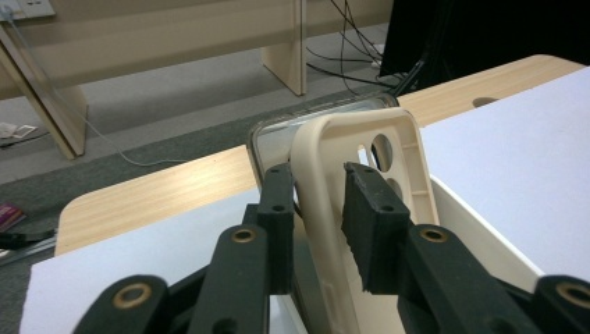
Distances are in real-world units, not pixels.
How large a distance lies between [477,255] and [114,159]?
62.18 inches

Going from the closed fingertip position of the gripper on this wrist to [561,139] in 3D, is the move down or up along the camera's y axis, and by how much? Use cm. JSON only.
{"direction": "up", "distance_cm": 3.8}

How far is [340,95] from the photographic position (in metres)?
1.75

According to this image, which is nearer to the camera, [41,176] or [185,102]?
[41,176]

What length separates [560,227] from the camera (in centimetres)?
24.7

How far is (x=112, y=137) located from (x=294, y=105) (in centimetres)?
97.3

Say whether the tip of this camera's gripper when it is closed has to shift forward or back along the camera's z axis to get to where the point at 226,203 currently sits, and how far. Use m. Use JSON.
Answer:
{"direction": "forward", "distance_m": 0.167}

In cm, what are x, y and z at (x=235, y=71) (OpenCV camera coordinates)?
(-40.5, -66.0, 208.0)

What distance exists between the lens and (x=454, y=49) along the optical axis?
4.279 ft

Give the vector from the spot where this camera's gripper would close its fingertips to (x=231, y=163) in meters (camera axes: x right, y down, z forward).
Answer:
(-0.084, -0.012, 0.244)

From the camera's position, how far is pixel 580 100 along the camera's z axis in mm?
392

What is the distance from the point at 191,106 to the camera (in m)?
1.75

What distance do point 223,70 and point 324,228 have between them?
2.18 metres

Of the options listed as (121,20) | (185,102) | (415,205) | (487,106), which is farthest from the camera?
(185,102)

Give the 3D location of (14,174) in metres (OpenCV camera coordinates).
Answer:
(-1.269, 0.033, 1.358)

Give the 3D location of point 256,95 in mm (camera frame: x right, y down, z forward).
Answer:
(-228, -434, 1821)

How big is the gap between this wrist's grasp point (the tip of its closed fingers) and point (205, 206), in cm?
19.1

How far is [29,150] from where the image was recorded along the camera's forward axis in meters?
1.48

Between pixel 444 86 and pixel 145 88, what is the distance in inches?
76.45

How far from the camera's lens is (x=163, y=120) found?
164.8 centimetres

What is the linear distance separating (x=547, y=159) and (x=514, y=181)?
0.06m

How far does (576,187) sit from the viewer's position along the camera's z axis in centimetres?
28.0

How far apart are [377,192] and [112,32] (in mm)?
1480

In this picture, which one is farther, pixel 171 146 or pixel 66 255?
pixel 171 146

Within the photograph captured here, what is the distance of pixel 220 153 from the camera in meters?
0.37

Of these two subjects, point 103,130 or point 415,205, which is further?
point 103,130

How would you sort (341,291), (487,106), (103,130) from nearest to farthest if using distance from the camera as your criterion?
(341,291) < (487,106) < (103,130)
